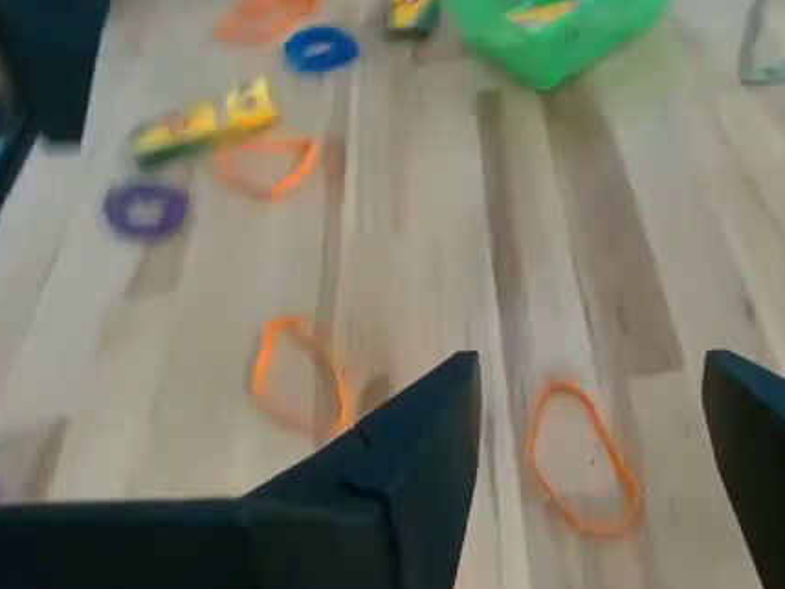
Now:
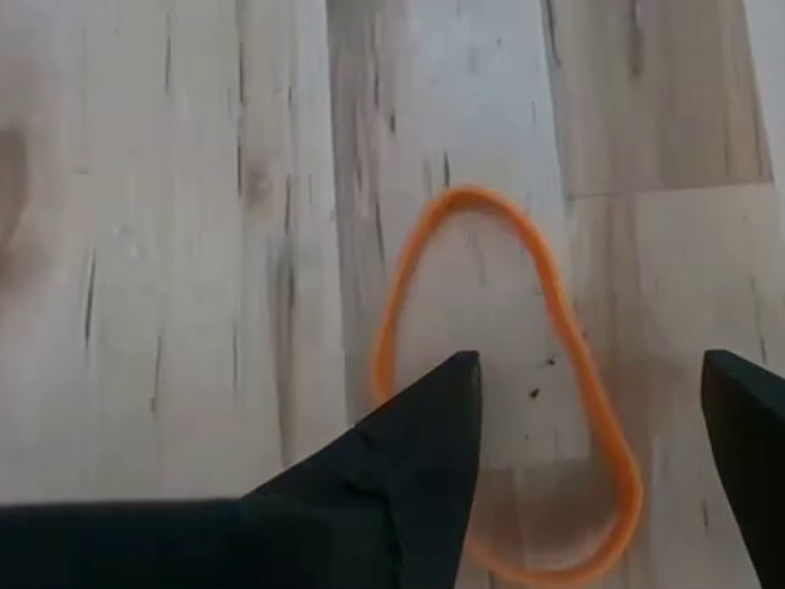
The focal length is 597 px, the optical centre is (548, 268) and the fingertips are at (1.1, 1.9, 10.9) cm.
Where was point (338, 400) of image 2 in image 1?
[516, 489]
